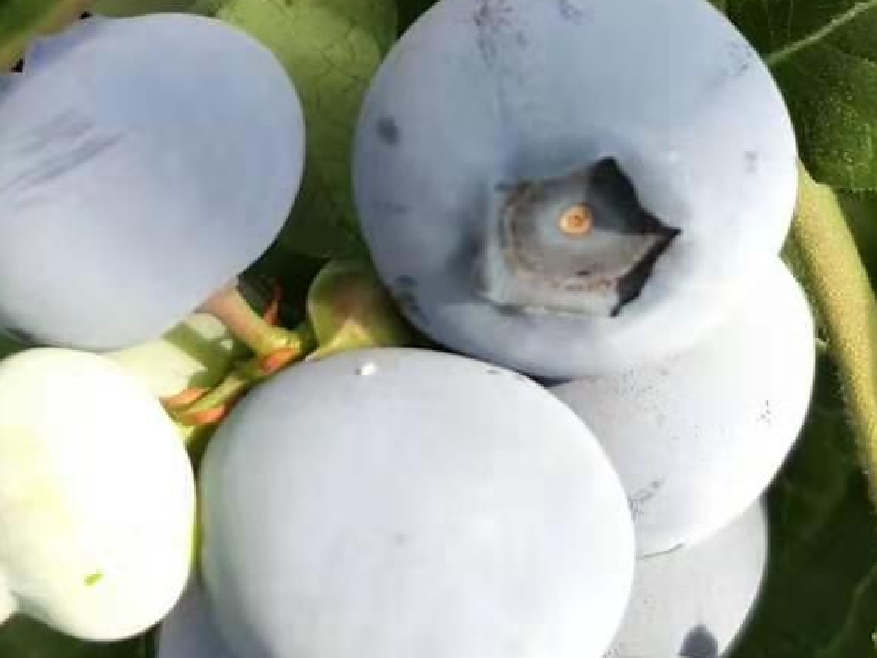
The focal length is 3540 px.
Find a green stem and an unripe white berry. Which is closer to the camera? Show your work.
Green stem: at (874, 395), depth: about 15.2 cm
Unripe white berry: at (62, 500), depth: about 12.3 cm
Comparison: 12.3 < 15.2
Answer: unripe white berry
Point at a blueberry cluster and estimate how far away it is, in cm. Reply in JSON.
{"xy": [403, 562], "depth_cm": 12.2}
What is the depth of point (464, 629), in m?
0.122
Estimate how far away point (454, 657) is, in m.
0.122
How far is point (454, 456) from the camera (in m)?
0.123
